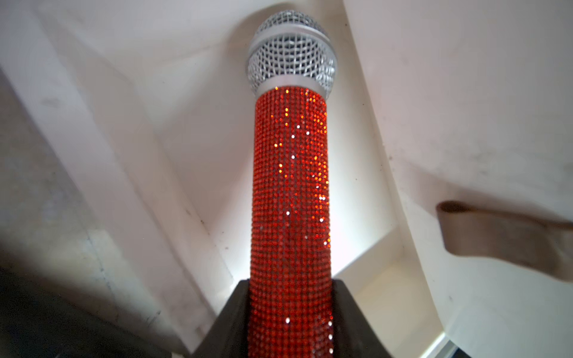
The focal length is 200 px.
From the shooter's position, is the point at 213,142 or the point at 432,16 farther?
the point at 213,142

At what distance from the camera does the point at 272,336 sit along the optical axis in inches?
2.52

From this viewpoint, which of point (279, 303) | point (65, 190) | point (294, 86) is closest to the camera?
point (279, 303)

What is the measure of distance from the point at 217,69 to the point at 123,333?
16.9 cm

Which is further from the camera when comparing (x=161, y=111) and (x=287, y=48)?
(x=161, y=111)

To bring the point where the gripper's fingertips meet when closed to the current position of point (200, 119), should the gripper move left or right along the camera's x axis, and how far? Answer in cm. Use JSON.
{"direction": "left", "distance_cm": 6.0}

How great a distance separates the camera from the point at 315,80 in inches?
3.47

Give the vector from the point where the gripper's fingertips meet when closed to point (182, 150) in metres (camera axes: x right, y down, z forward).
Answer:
(-0.072, -0.067, 0.040)

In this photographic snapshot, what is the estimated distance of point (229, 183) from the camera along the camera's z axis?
0.491ft

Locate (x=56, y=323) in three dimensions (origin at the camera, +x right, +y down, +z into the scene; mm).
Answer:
(-121, 71, 104)

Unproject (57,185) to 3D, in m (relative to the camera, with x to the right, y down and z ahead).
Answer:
(-0.133, 0.005, 0.115)

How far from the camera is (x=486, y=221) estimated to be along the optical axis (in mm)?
74

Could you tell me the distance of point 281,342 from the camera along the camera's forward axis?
2.36 inches

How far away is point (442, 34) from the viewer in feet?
0.227

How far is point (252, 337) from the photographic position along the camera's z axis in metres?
0.064

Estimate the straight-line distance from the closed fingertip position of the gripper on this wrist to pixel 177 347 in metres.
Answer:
0.122

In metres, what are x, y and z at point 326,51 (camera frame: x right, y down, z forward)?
(0.016, -0.051, 0.088)

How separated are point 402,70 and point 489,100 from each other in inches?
1.31

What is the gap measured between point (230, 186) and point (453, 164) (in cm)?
13.1

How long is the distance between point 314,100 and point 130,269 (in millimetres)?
154

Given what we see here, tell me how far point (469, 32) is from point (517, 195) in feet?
0.177

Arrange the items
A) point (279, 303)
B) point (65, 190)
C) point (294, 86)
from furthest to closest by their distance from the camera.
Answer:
point (65, 190) → point (294, 86) → point (279, 303)

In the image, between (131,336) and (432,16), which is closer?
(432,16)

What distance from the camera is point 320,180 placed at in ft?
0.260

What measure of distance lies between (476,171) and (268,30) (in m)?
0.101

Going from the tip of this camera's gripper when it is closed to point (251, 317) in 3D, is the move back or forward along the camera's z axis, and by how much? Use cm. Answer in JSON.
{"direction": "back", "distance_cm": 2.8}

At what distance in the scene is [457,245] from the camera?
0.083 meters
